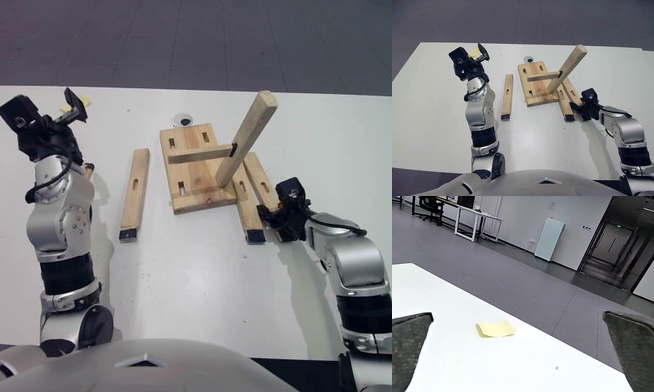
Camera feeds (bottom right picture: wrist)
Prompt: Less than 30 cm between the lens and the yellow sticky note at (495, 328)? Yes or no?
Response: no

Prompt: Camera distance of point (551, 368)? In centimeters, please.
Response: roughly 34.9 cm

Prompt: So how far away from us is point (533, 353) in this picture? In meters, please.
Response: roughly 0.377 m

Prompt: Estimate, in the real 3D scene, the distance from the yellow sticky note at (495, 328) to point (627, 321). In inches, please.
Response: roughly 14.1 in

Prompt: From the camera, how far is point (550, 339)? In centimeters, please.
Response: roughly 45.3 cm

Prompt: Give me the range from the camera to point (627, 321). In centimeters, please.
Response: roughly 7.2 cm

